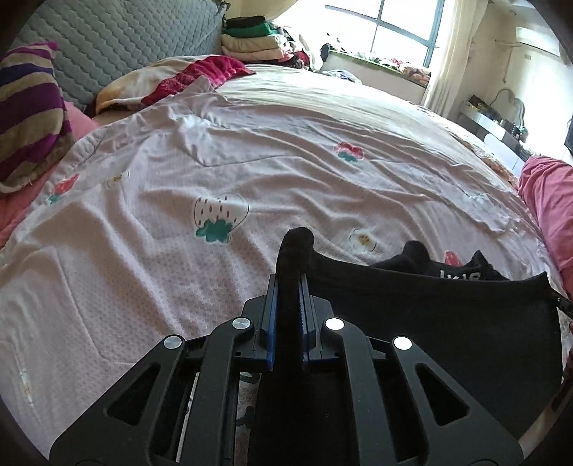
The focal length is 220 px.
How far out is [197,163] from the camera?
0.274 m

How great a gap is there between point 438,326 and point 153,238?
0.266m

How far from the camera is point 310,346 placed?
68mm

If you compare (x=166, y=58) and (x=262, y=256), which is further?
(x=166, y=58)

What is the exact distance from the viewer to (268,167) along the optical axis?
0.281m

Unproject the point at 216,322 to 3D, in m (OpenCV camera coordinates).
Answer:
(-0.049, 0.067, 0.142)

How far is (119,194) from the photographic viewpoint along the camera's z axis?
19.1 centimetres

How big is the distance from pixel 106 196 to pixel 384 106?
1017mm

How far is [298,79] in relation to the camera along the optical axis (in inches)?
35.98

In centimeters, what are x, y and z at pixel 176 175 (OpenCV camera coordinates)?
(-13.9, -6.8, 25.0)

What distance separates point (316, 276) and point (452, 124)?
5.685ft

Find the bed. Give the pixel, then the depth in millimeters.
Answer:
[251, 172], 270 millimeters

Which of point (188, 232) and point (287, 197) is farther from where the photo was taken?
point (287, 197)

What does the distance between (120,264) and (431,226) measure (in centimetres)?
36.8

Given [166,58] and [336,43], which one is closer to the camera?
[166,58]

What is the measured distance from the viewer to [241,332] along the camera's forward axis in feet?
0.233

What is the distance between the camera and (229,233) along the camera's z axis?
0.199m

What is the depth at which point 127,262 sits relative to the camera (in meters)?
0.153
